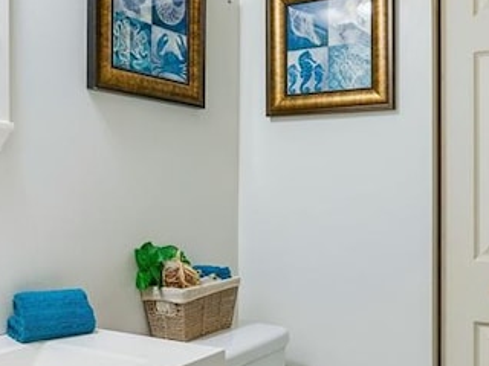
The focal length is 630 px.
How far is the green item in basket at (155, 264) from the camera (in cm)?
177.1
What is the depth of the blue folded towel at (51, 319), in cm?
138.4
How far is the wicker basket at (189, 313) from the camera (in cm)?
175.6
